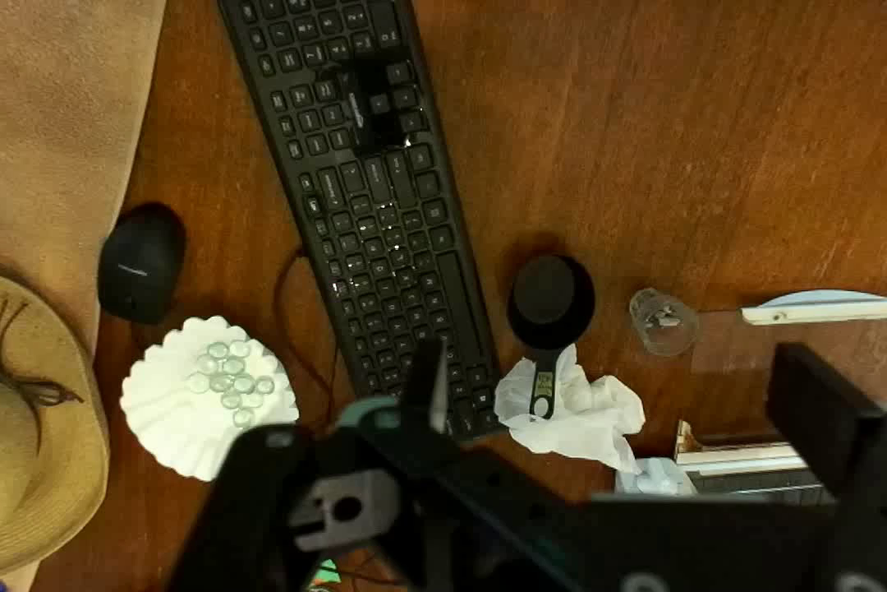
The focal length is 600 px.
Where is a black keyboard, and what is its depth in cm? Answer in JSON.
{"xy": [372, 205], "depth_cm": 50.3}
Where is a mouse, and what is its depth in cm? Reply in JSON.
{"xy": [141, 264], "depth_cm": 49.6}
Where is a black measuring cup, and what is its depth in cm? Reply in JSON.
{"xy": [550, 301], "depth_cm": 56.7}
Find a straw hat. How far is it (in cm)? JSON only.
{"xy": [17, 428], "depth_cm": 50.8}
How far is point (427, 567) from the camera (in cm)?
10.0
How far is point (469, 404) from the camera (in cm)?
58.2
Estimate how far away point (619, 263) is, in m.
0.564
